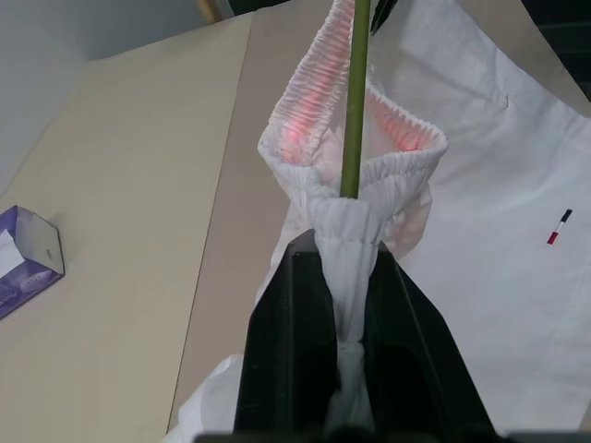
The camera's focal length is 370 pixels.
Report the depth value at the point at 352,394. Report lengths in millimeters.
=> 64 millimeters.
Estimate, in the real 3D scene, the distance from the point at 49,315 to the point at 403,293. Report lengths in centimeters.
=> 43.0 centimeters.
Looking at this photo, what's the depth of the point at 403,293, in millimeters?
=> 65 millimeters.
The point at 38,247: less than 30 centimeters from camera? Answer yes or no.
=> No.
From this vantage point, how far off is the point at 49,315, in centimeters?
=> 38.0 centimeters.
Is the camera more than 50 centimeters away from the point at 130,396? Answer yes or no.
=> No.
